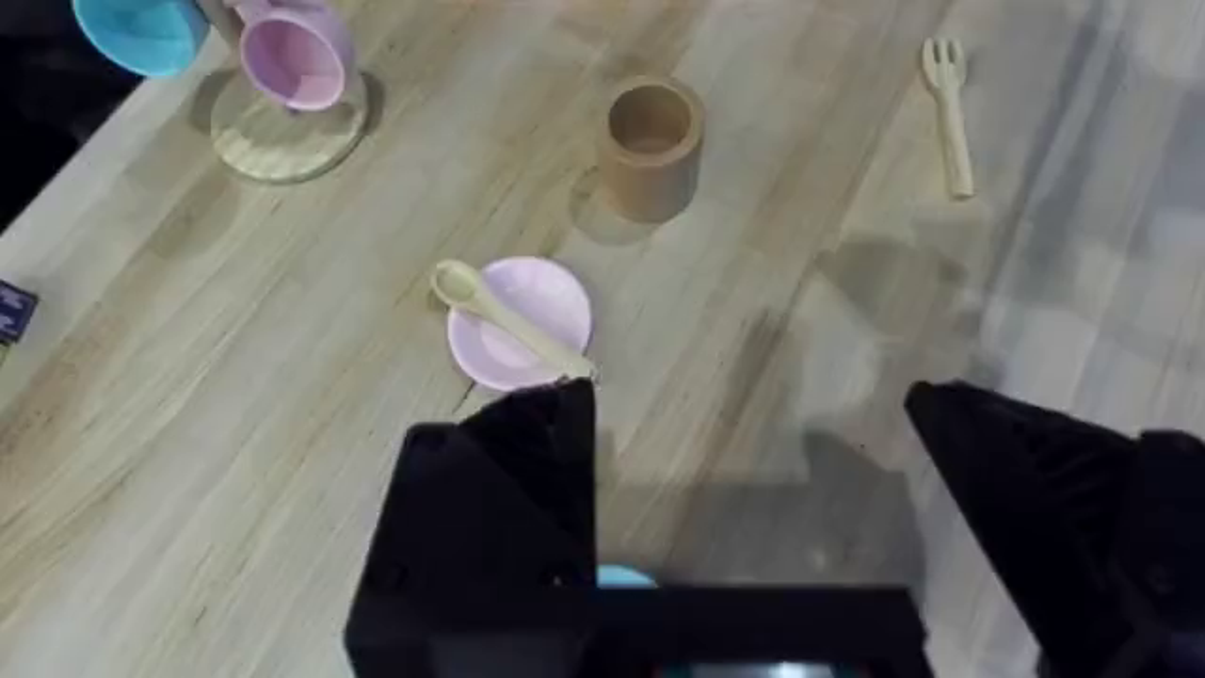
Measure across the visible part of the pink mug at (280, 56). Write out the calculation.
True size ≈ 5.9 cm
Endpoints: (240, 56), (351, 56)
Apparent size = 351 - 240 = 111 px
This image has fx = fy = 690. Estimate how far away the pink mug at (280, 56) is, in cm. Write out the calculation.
Depth = focal length × true size / apparent size = 690 × 5.9 / 111 = 36.7 cm
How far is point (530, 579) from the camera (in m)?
0.086
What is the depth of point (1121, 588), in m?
0.126
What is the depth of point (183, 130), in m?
0.446
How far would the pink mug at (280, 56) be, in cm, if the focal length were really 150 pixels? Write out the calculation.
Depth = focal length × true size / apparent size = 150 × 5.9 / 111 = 8.0 cm
